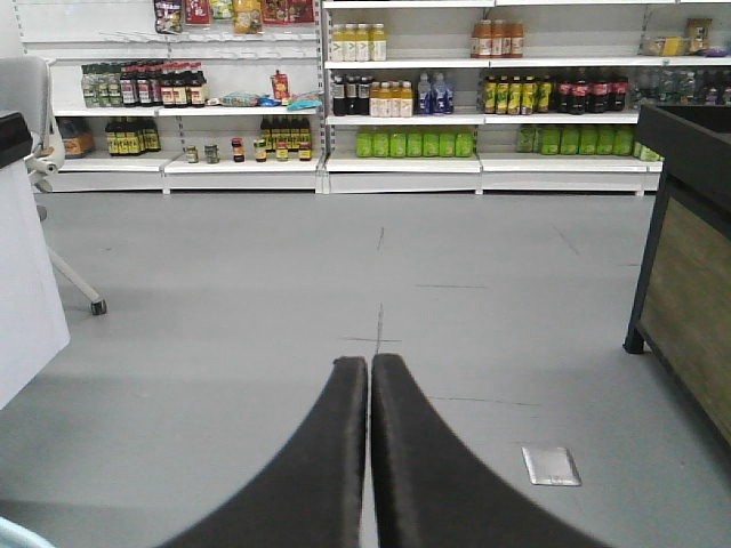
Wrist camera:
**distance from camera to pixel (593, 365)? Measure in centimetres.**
174.5 cm

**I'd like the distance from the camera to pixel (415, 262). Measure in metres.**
2.465 m

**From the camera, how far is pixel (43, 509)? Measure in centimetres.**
127.7 cm

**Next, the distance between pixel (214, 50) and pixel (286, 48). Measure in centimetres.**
43.5 cm

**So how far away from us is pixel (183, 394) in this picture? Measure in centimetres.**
164.6 cm

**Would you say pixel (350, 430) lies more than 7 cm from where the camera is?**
yes

